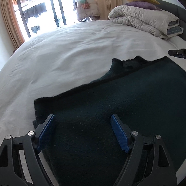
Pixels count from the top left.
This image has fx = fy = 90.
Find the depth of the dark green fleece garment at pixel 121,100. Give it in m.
0.156
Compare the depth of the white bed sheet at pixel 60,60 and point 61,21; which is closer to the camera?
white bed sheet at pixel 60,60
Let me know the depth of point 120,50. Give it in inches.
13.3
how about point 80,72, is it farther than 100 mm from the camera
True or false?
True.
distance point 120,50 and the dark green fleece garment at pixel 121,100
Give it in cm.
27.5
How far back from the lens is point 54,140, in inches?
4.4
